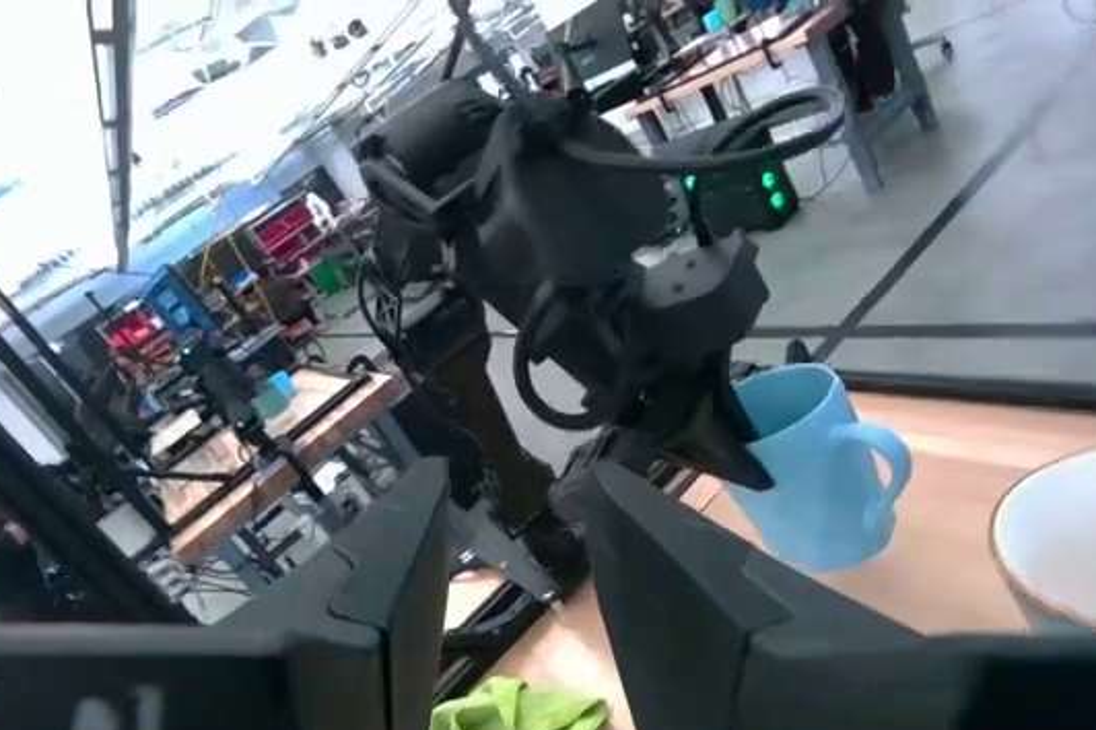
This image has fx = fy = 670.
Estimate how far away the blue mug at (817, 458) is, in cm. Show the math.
Actual size ~ 8.6 cm
Endpoints: (752, 524), (856, 421)
Size in the image = sqrt((856 - 752)**2 + (524 - 421)**2) = 146 px
Depth = focal length * actual size / size in the image = 670 * 8.6 / 146 = 39.5 cm
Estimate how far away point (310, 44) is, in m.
5.026
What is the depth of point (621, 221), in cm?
29.9
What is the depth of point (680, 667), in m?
0.072
